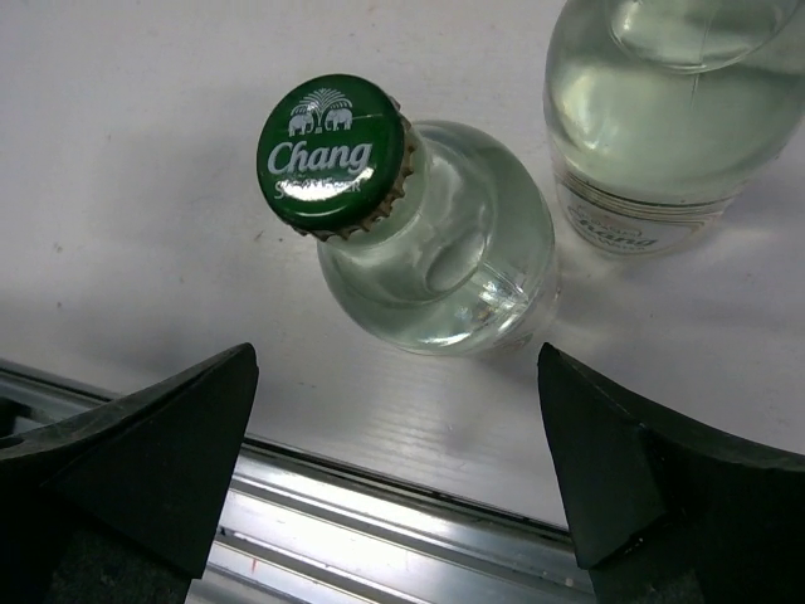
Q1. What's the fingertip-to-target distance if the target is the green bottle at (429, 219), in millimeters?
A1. 60 millimeters

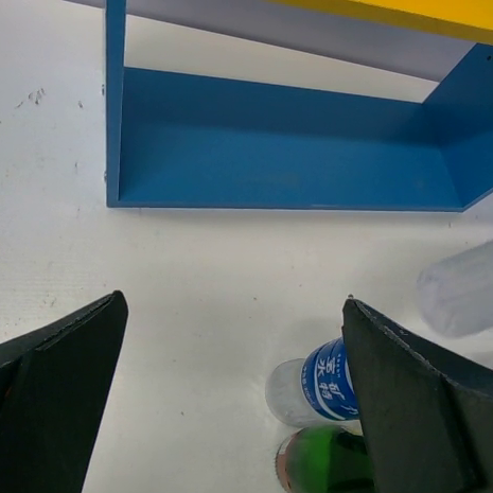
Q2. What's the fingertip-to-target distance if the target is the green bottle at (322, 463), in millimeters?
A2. 236 millimeters

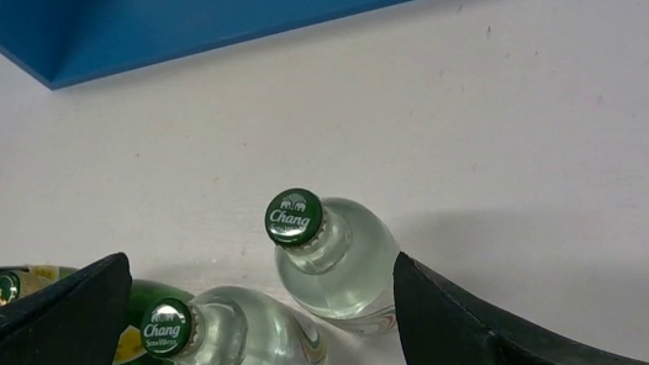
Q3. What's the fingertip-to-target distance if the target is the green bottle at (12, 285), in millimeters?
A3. 151 millimeters

